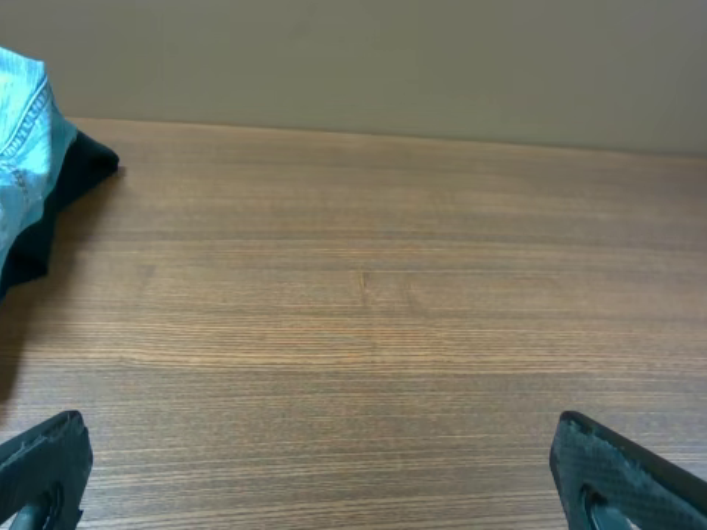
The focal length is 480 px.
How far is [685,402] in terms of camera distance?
1.079ft

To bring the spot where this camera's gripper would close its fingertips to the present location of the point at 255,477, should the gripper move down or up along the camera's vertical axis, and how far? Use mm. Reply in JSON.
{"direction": "down", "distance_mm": 77}

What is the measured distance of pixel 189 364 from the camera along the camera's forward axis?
29.6cm

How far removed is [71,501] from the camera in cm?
8.5

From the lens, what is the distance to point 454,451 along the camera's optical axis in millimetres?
276

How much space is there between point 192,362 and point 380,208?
0.25 m

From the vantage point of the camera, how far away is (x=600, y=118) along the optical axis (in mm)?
645

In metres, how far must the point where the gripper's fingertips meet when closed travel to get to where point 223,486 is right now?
0.18

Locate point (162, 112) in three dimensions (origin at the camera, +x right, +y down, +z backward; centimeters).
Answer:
(-23.5, -18.7, -57.2)

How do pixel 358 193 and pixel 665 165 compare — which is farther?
pixel 665 165

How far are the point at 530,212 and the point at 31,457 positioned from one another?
50.2 cm

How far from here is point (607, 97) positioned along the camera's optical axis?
62.7cm

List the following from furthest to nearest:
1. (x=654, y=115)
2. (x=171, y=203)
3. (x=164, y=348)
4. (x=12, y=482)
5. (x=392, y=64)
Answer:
(x=654, y=115) → (x=392, y=64) → (x=171, y=203) → (x=164, y=348) → (x=12, y=482)

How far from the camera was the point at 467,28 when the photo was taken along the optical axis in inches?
21.56

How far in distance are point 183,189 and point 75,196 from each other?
9.5cm

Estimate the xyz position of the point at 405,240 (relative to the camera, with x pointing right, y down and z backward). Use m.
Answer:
(0.046, -0.022, -0.436)

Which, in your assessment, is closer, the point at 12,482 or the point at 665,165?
the point at 12,482

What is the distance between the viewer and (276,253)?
15.63 inches

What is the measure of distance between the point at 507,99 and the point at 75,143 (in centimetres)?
49.5

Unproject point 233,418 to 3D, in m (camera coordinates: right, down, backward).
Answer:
(-0.070, 0.089, -0.271)

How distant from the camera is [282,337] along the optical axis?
1.067 ft

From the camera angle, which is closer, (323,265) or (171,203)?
(323,265)

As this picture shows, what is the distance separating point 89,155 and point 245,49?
21.7 centimetres

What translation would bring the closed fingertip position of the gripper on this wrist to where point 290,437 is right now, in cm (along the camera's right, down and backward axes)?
(-2.9, 6.4, -17.2)

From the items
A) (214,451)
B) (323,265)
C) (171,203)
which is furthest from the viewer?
(171,203)

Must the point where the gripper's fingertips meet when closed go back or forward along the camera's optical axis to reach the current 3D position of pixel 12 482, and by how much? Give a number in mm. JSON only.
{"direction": "back", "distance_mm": 26}

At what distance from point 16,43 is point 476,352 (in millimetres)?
571
